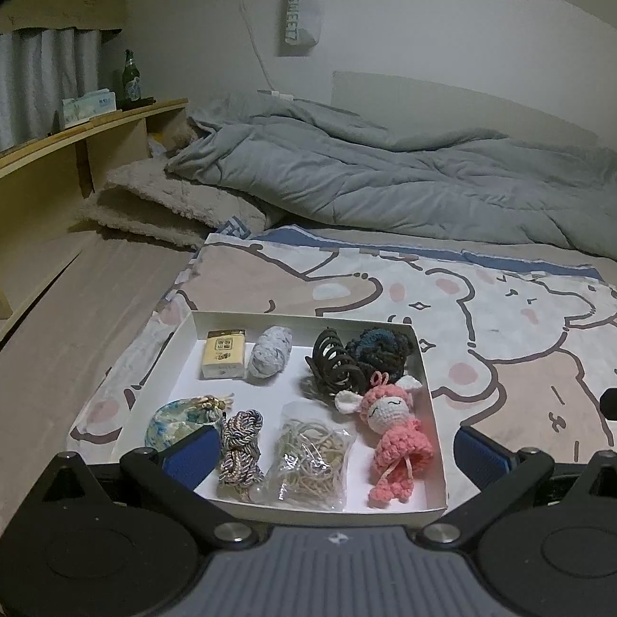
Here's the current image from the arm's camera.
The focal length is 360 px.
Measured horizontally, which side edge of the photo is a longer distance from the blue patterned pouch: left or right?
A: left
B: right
B: right
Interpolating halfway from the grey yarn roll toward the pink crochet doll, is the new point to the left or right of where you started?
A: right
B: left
A: right
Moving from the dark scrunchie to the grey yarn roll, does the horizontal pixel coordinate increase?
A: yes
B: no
B: no
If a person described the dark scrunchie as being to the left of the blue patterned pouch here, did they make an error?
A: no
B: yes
B: yes
